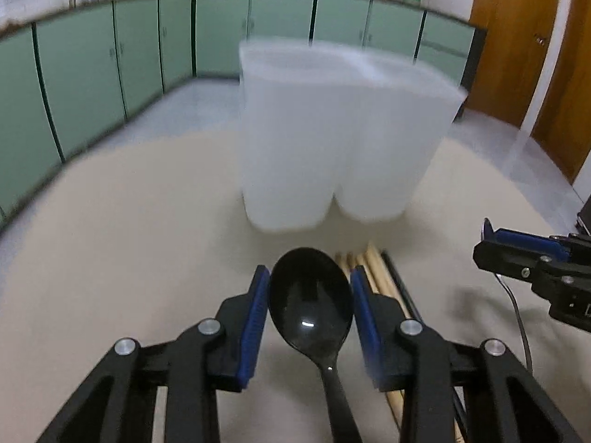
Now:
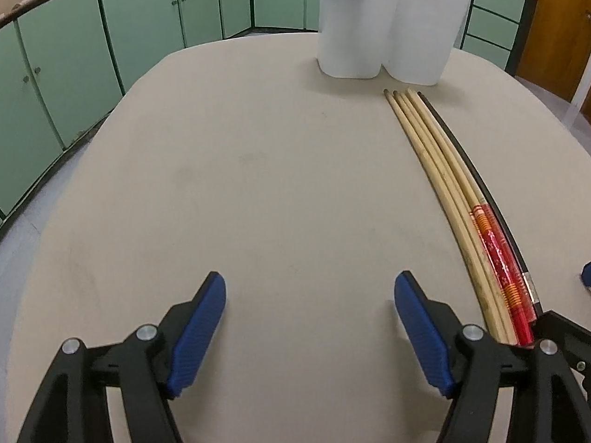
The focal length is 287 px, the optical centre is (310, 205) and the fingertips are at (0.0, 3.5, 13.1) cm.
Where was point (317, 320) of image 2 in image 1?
out of view
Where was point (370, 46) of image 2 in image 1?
[316, 184]
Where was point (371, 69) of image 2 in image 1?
[317, 211]
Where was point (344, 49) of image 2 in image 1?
[281, 191]
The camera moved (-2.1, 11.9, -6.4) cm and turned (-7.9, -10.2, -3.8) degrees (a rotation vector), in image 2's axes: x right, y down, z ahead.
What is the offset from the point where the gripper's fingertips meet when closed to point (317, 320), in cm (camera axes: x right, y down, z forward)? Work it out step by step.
In image 1: out of view, so can't triangulate
Depth by eye ≈ 12.1 cm
Right of the camera ≈ 0.3 cm
Down from the camera ≈ 5.2 cm
Offset = (right, down, depth) - fingertips = (0.3, 5.2, 12.1) - (0.0, 3.5, 13.1) = (0.3, 1.7, -1.0) cm
Between the fingers? maybe
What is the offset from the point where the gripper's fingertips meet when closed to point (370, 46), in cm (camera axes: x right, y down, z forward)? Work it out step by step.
In image 1: (316, 184)
Lens distortion: too large to triangulate
Depth by eye ≈ 24.9 cm
Right of the camera ≈ 5.9 cm
Down from the camera ≈ -15.7 cm
Offset = (right, down, depth) - fingertips = (5.9, -15.7, 24.9) - (0.0, 3.5, 13.1) = (5.9, -19.2, 11.8) cm
Between the fingers? no
